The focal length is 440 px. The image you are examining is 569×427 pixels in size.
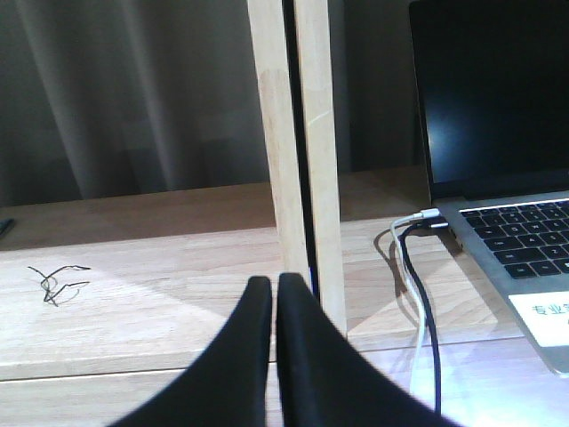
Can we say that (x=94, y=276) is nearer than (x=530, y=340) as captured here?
No

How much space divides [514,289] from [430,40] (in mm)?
273

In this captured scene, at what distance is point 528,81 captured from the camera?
47.2cm

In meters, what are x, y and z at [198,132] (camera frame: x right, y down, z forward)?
(-0.115, -0.095, 0.673)

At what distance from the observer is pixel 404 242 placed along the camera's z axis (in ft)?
1.350

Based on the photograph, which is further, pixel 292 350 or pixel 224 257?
pixel 224 257

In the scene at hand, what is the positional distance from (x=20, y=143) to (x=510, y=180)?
676 mm

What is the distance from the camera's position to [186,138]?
2.214 ft

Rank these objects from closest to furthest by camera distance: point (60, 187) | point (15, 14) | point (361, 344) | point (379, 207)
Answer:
point (361, 344)
point (379, 207)
point (15, 14)
point (60, 187)

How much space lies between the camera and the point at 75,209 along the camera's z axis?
0.602 meters

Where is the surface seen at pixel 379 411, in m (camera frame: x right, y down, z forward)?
(0.014, 0.029, 0.060)

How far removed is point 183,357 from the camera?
342 millimetres

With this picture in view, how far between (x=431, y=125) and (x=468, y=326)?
8.88 inches

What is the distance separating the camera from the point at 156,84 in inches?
25.08

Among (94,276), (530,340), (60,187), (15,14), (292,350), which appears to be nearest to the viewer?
(292,350)

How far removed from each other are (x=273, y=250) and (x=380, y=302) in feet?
0.416

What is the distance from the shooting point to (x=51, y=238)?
0.531 m

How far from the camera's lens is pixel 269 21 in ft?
0.779

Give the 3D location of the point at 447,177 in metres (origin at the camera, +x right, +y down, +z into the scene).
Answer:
(0.188, -0.019, 0.479)

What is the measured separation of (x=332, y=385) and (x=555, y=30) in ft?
1.744

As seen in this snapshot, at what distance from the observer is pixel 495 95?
1.555 ft

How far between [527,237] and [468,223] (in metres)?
0.051
